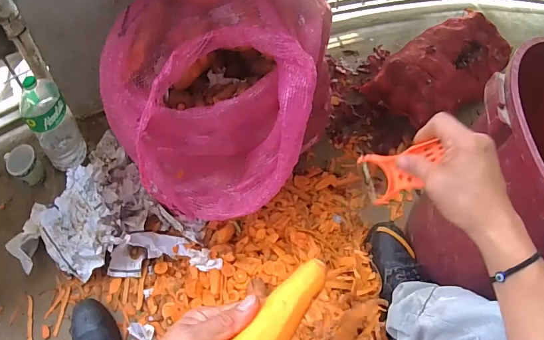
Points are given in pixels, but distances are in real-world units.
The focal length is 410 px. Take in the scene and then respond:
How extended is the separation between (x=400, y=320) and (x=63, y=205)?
75.8 centimetres

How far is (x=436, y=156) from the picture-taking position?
396 millimetres

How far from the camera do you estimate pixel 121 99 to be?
0.669 metres

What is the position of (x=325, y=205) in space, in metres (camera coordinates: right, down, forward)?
(0.124, 0.084, 0.951)

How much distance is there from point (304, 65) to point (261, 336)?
448 millimetres

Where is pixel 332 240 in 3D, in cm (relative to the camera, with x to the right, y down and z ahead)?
(13.2, 15.2, 87.4)

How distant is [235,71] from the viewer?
0.825m

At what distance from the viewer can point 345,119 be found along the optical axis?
1088 millimetres

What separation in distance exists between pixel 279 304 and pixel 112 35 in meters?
0.584

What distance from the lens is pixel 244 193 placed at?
2.503ft

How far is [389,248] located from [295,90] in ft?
1.346

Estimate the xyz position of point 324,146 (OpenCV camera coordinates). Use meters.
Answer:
(0.133, -0.062, 1.039)

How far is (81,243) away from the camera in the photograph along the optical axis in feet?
2.645

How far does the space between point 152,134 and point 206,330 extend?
48.6 cm

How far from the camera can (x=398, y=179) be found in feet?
1.420

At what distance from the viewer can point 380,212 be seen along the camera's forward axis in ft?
3.152

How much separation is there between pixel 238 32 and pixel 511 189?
18.56 inches

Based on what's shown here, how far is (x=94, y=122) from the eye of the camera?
102.2 centimetres
